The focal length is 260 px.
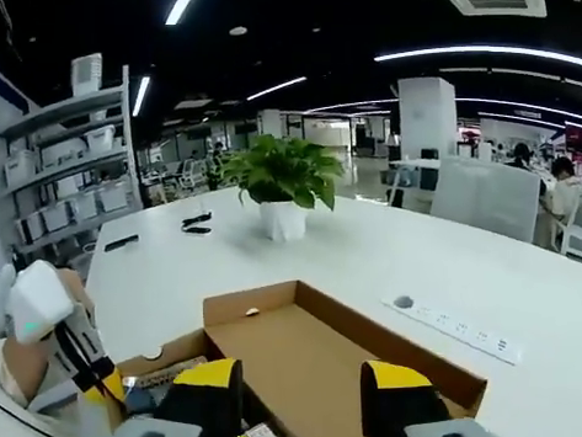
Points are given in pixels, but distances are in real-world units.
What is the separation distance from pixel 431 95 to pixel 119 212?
4.864m

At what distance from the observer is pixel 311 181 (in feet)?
2.354

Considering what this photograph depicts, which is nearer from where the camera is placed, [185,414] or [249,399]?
[185,414]

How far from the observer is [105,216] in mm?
1843

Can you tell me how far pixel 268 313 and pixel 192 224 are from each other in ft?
2.668

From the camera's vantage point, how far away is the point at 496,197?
0.756m

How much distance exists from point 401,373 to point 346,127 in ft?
18.366

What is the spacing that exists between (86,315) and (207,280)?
1.318ft

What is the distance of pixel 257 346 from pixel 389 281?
0.358 m

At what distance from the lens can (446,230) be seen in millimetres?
777

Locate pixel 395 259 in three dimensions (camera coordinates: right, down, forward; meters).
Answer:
(0.268, 0.100, 0.620)

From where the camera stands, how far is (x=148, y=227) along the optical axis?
3.690 ft

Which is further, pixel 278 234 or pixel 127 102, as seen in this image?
pixel 127 102

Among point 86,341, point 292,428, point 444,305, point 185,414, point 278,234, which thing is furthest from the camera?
point 278,234

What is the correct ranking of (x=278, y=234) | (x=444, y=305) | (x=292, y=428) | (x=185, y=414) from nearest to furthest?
(x=185, y=414)
(x=292, y=428)
(x=444, y=305)
(x=278, y=234)

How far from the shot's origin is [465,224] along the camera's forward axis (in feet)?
2.764

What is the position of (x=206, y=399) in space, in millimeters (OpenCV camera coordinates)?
(-28, 58, 66)

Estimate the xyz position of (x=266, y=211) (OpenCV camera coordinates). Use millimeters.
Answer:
(-74, -23, 785)

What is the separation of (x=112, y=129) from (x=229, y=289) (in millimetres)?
2230

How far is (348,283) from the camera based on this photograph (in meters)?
0.536

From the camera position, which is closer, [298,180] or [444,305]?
[444,305]

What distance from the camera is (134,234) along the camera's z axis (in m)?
1.040

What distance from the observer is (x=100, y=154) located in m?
1.671
